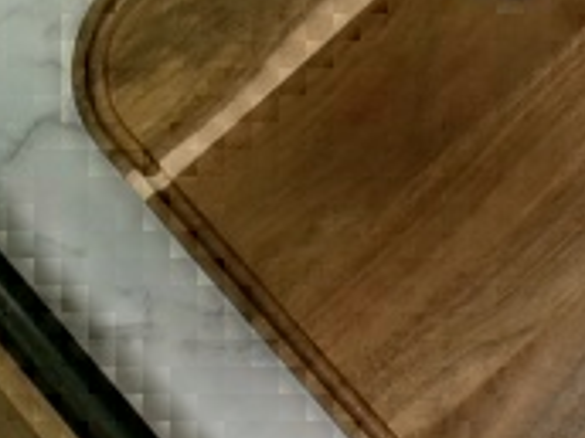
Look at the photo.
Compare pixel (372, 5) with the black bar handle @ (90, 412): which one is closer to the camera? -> the black bar handle @ (90, 412)
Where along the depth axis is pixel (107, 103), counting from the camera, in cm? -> 49.0 centimetres
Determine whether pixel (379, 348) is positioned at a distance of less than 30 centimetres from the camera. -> no
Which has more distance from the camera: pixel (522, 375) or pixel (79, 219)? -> pixel (79, 219)
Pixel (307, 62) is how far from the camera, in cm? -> 46.9 centimetres
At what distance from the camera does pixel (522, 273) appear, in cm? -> 43.4 centimetres
